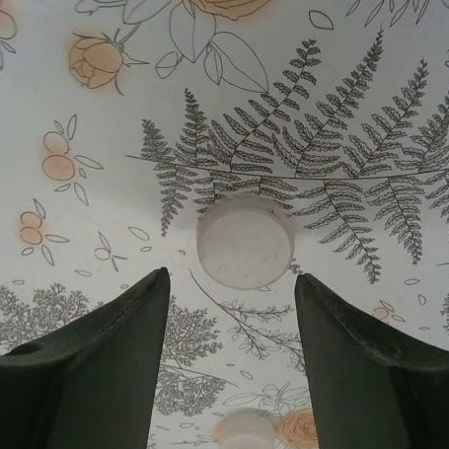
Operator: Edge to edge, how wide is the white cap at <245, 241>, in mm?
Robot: ~38 mm
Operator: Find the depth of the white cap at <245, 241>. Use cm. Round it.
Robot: ~15 cm
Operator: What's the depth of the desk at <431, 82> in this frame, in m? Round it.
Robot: ~0.13 m
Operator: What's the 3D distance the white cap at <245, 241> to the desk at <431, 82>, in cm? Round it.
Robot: ~9 cm
